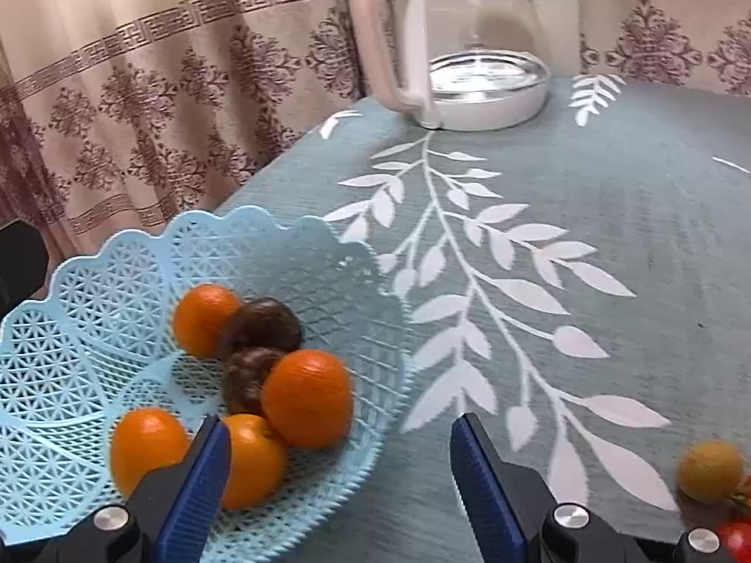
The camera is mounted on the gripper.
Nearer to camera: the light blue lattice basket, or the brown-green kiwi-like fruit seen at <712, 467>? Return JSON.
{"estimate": "brown-green kiwi-like fruit"}

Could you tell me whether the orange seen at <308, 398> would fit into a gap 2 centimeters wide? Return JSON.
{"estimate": false}

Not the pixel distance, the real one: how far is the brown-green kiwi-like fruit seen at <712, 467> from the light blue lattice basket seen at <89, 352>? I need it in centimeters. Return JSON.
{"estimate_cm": 31.1}

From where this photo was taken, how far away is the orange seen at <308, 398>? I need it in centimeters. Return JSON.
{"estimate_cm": 17.2}

